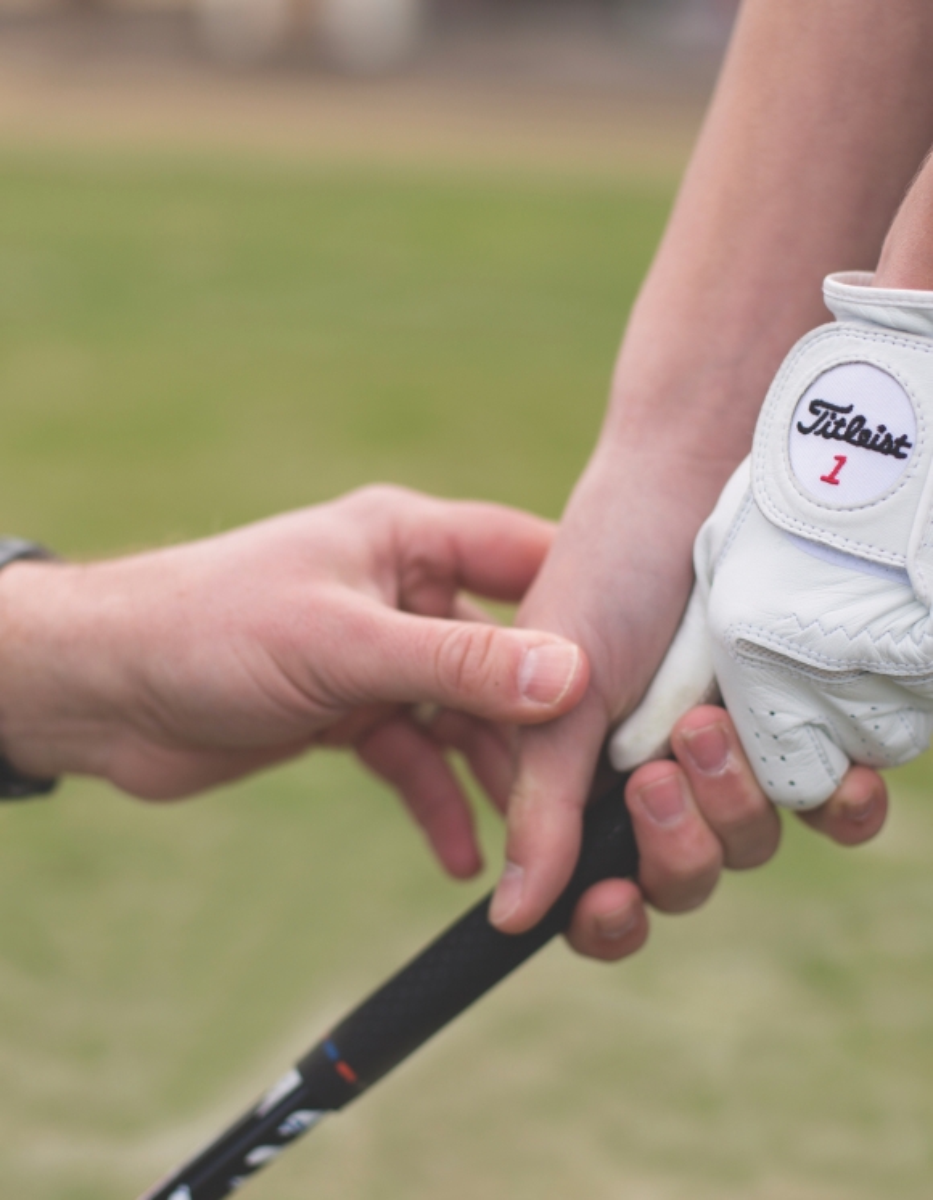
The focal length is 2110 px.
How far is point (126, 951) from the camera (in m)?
0.87
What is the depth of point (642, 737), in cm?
67.1
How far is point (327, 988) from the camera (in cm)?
84.7
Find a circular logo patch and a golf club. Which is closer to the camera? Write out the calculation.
Circular logo patch: at (851, 435), depth ~ 58.1 cm
Golf club: at (406, 1012), depth ~ 65.4 cm
Compare the depths: 58.1 < 65.4
Closer: circular logo patch
